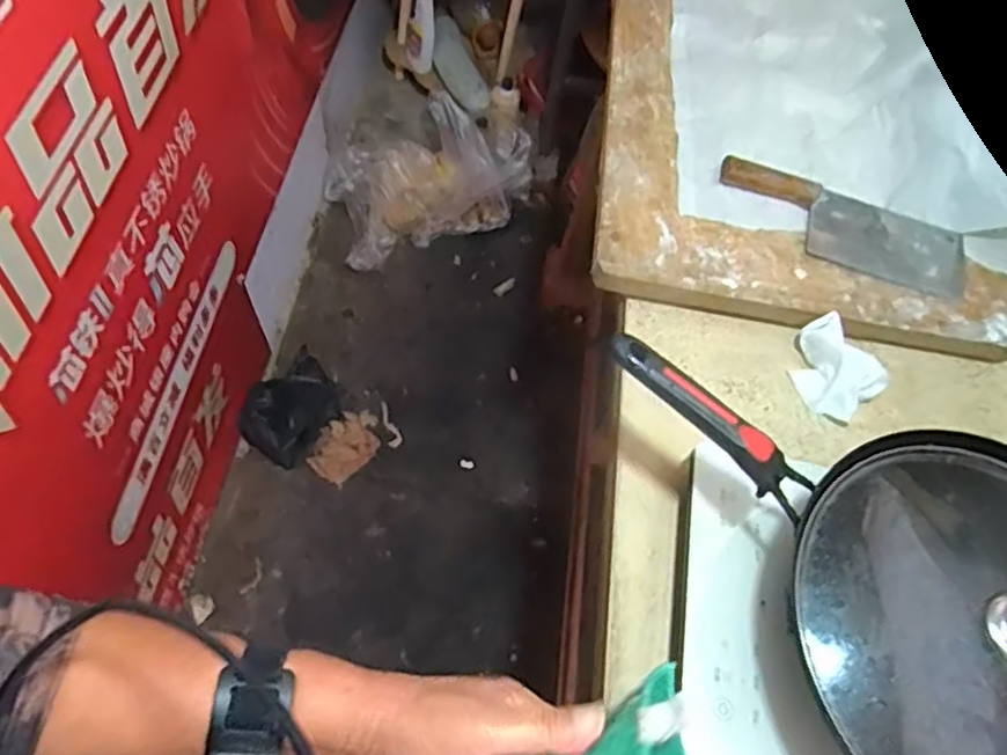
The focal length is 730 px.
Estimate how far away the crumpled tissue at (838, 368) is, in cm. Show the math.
Edges: (803, 327), (867, 401)
Real span ≈ 10.3 cm
Span in the image = sqrt((867 - 803)^2 + (401 - 327)^2) = 98 px
Distance from the camera = focal length * real span / span in the image = 730 * 10.3 / 98 = 76.7 cm
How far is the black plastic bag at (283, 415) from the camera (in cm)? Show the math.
Edges: (246, 442), (322, 366)
Real span ≈ 22.0 cm
Span in the image = sqrt((322 - 246)^2 + (442 - 366)^2) = 107 px
Distance from the camera = focal length * real span / span in the image = 730 * 22.0 / 107 = 150.1 cm
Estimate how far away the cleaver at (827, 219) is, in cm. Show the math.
Edges: (720, 181), (965, 268)
Real span ≈ 29.6 cm
Span in the image = sqrt((965 - 720)^2 + (268 - 181)^2) = 260 px
Distance from the camera = focal length * real span / span in the image = 730 * 29.6 / 260 = 83.1 cm
